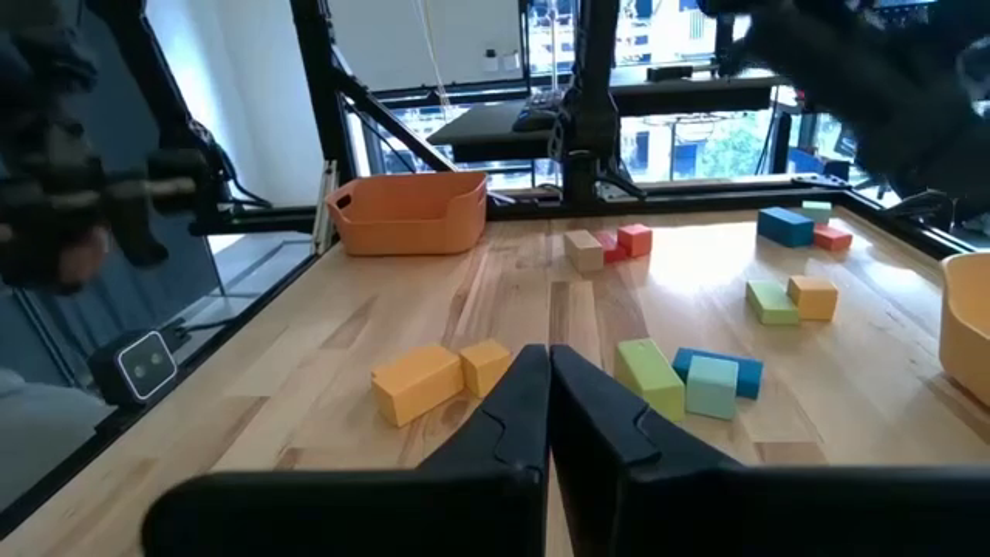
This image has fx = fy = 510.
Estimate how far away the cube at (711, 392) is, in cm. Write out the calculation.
Real size ≈ 3.8 cm
Opposite edges: (710, 416), (714, 359)
Size in pixels = √((714 − 710)² + (416 − 359)²) = 57 px
Distance = focal length × real size ÷ size in pixels = 510 × 3.8 ÷ 57 = 34.0 cm
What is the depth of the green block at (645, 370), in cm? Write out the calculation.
Real size ≈ 6.4 cm
Opposite edges: (619, 344), (684, 410)
Size in pixels = √((684 − 619)² + (410 − 344)²) = 93 px
Distance = focal length × real size ÷ size in pixels = 510 × 6.4 ÷ 93 = 35.1 cm
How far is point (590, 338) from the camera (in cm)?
44.1
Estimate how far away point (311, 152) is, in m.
3.347
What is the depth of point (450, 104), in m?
3.214
